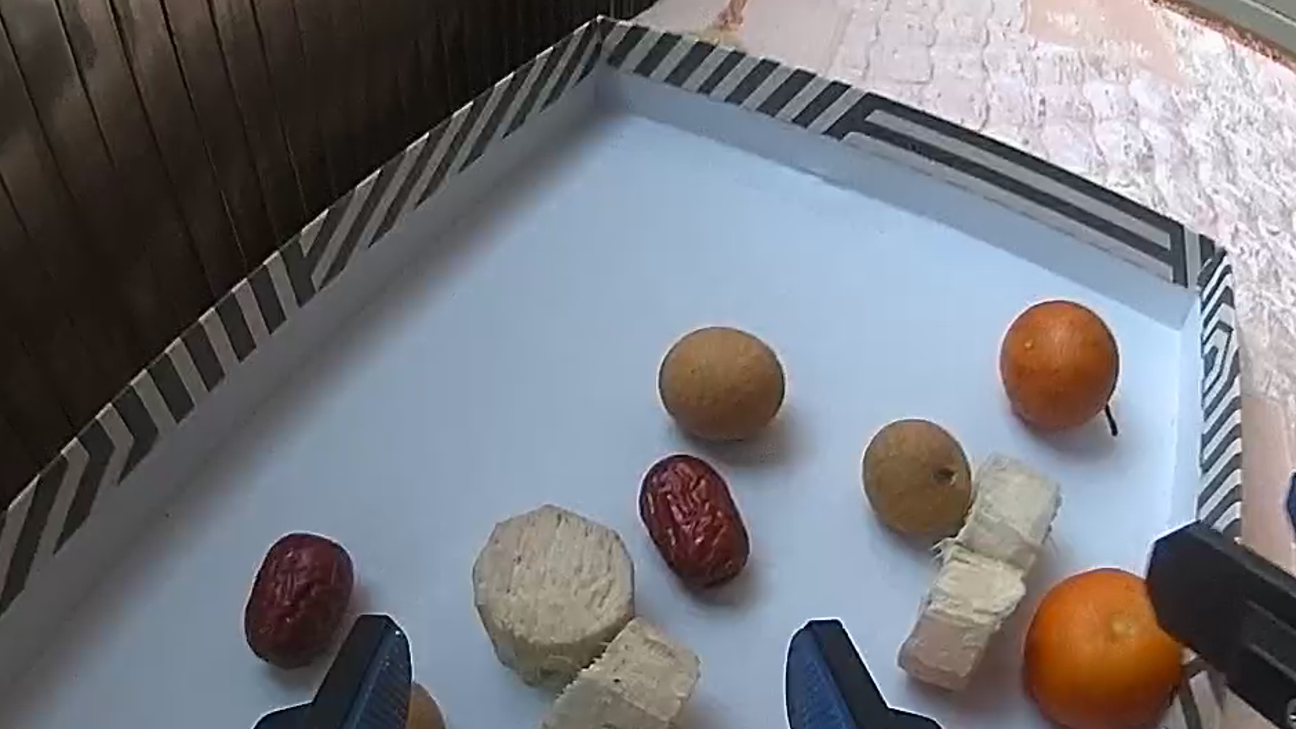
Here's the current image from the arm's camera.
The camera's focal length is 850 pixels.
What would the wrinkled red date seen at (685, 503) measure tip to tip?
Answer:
Physically, the wrinkled red date seen at (685, 503) is about 1 inch in length.
